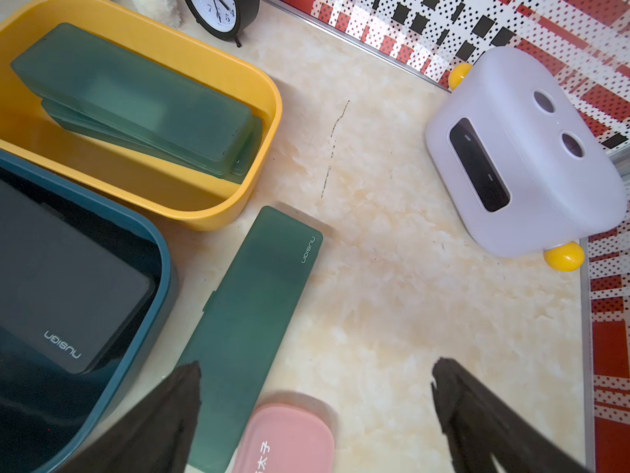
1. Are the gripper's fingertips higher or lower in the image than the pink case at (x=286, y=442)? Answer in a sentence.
The gripper's fingertips are higher in the image.
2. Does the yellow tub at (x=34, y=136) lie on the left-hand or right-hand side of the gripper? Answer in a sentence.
To center on the yellow tub at (x=34, y=136), the arm must translate left.
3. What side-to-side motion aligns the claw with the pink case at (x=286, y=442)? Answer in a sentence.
The left/right displacement of the pink case at (x=286, y=442) relative to the tool tip is 2.4 cm to the left.
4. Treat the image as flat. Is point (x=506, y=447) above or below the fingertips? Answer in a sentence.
In the image, point (x=506, y=447) is below the fingertips.
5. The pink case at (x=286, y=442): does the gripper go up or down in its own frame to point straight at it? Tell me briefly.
You'd move down.
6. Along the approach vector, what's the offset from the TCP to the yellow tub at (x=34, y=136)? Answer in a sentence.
Moving straight along its axis, the tool tip reaches the level of the yellow tub at (x=34, y=136) after 20.8 cm.
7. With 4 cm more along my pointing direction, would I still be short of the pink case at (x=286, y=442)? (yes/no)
Yes.
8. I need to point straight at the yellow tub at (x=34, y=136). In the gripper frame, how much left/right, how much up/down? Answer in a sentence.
The gripper should go 27.9 cm to the left and 5.0 cm up.
